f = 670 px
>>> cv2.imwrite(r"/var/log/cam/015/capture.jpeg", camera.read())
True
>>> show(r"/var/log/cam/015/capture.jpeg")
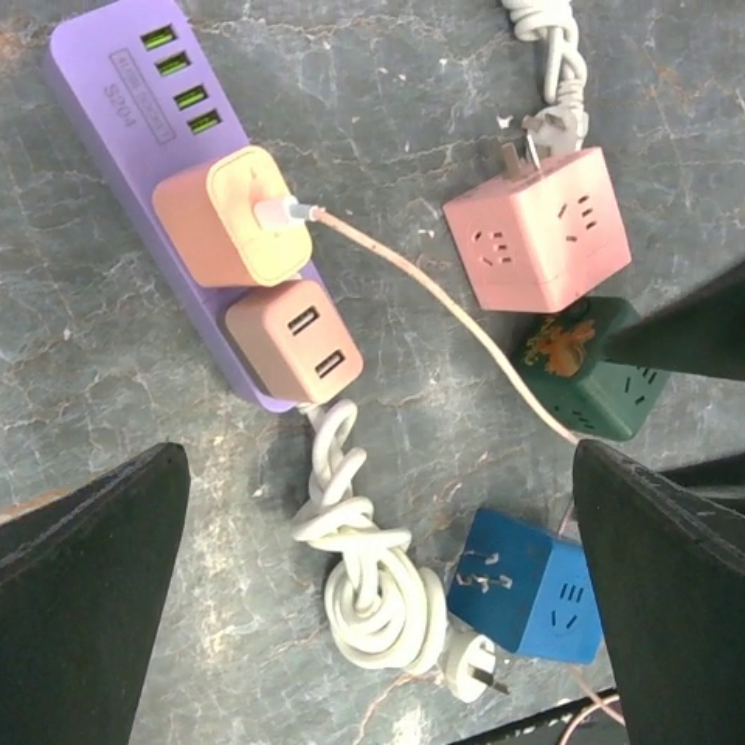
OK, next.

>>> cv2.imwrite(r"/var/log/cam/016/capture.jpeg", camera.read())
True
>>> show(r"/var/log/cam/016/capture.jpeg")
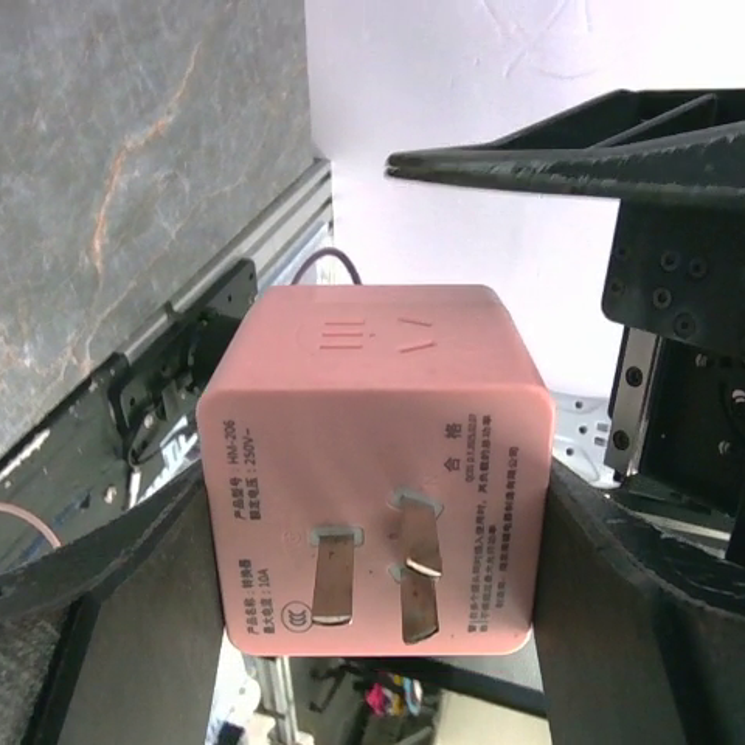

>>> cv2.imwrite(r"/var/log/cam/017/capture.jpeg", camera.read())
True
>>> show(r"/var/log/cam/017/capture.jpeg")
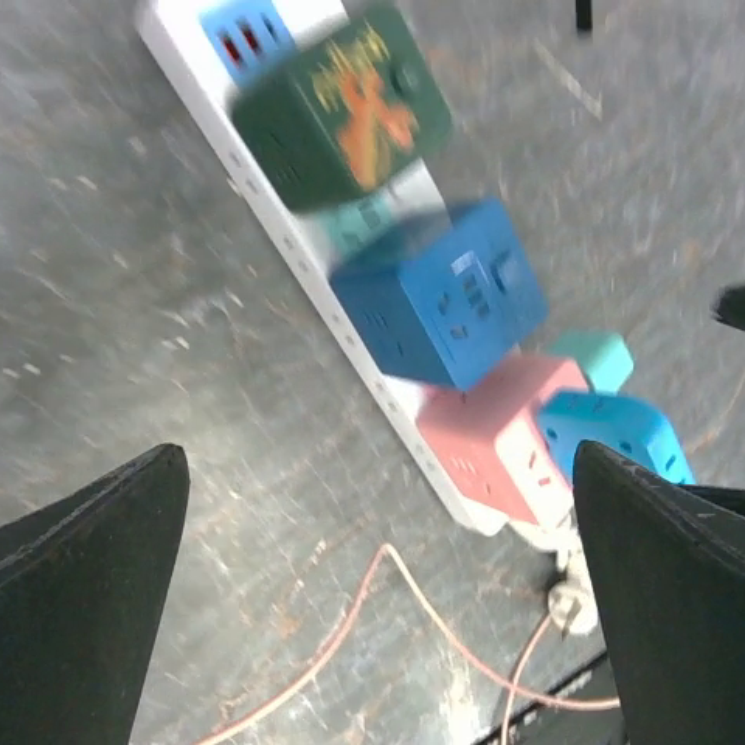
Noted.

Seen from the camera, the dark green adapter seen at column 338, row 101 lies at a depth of 22.9 cm.
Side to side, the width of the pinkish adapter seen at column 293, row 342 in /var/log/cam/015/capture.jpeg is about 3.8 cm.
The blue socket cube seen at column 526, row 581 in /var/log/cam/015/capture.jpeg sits 33.1 cm from the camera.
